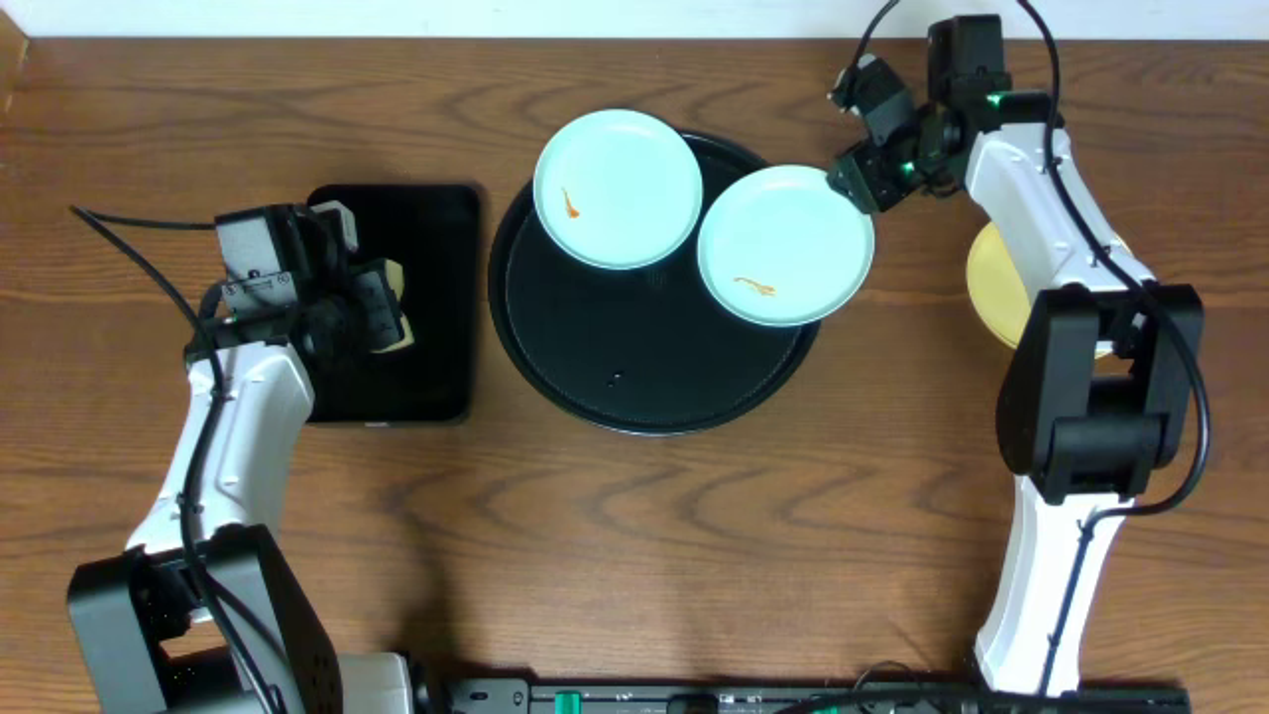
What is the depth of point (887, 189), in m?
0.85
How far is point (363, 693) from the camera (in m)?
0.61
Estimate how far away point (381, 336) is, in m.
0.78
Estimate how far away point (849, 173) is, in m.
0.86
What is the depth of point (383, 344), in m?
0.78
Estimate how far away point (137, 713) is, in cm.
42.6
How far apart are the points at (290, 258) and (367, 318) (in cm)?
11.2
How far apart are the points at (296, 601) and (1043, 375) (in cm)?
43.6
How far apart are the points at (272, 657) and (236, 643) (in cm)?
1.8
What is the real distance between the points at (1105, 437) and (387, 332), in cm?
55.0
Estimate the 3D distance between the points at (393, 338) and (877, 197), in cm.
46.0
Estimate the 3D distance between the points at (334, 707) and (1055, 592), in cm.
46.7
